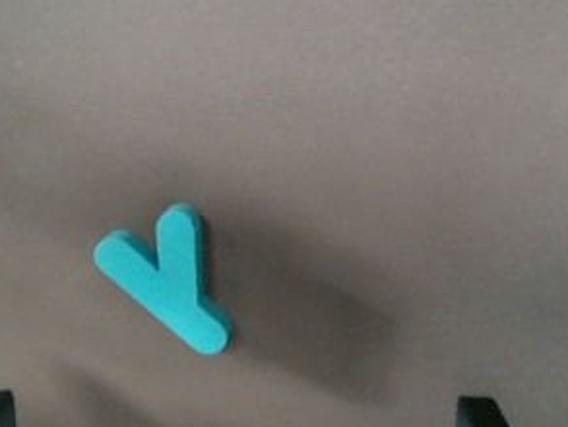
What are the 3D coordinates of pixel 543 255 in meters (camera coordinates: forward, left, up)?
(0.164, -0.057, -0.009)

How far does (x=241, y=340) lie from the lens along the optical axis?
17.4cm

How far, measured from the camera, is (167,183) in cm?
16.6

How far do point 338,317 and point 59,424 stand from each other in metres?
0.072

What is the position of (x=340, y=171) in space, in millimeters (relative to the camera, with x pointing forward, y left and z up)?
(163, -12, 9)

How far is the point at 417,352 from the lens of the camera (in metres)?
0.172

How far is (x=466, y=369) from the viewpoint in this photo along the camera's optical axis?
17.2 cm

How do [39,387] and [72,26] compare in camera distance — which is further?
[39,387]

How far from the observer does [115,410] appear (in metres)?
0.181

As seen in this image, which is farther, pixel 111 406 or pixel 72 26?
pixel 111 406

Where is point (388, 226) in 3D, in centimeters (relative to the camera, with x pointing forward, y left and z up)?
(16.5, -2.3, -0.2)

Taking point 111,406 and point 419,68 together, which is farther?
point 111,406

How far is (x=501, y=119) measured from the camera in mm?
158

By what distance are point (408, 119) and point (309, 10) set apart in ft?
0.102

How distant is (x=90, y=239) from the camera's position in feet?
0.560

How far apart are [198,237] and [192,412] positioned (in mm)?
44

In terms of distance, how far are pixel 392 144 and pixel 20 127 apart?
0.082 meters

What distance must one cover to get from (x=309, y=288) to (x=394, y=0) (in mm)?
65

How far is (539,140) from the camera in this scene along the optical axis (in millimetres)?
158

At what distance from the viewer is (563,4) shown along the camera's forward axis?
0.495ft

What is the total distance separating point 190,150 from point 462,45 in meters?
0.062
